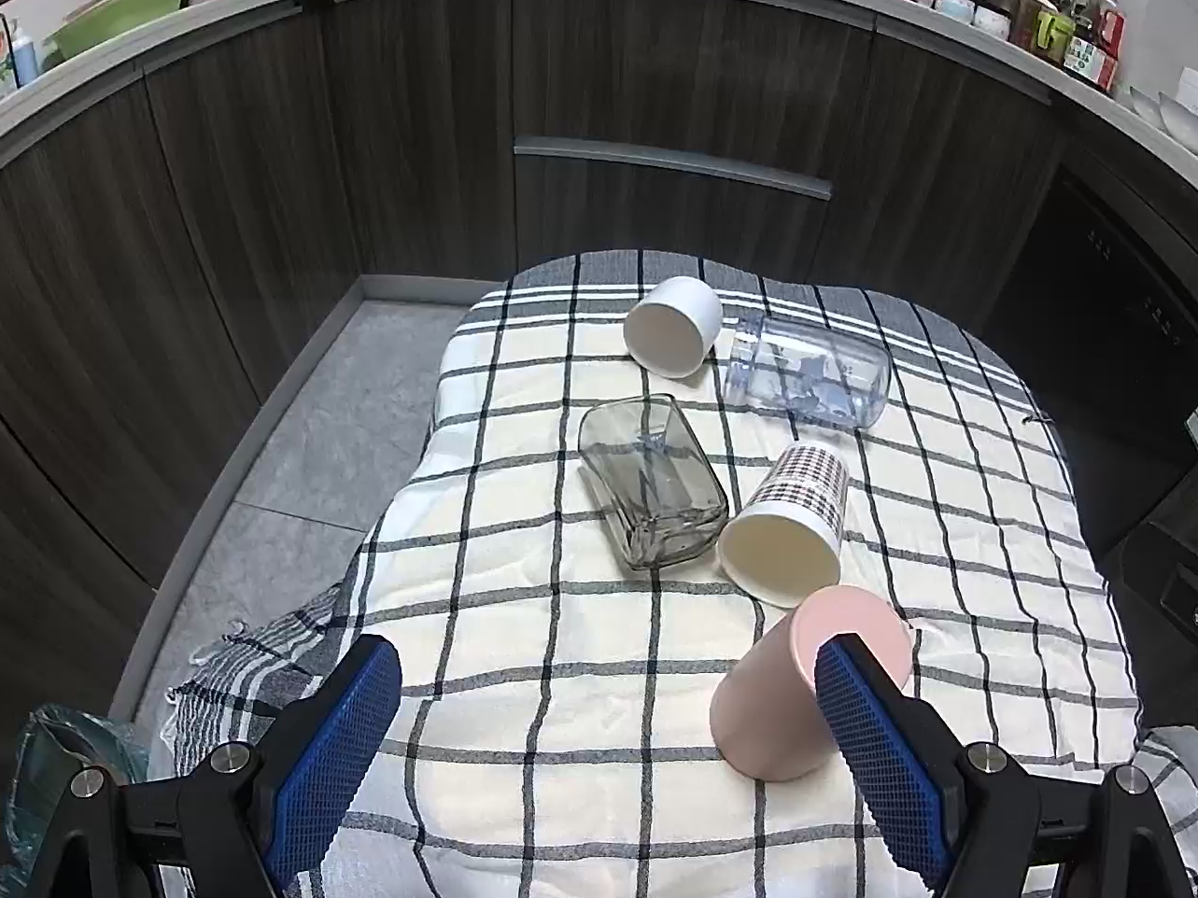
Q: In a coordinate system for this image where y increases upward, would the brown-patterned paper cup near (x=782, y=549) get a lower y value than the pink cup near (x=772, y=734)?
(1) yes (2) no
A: 2
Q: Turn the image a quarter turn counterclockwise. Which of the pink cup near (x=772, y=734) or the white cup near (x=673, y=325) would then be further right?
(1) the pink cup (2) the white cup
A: 1
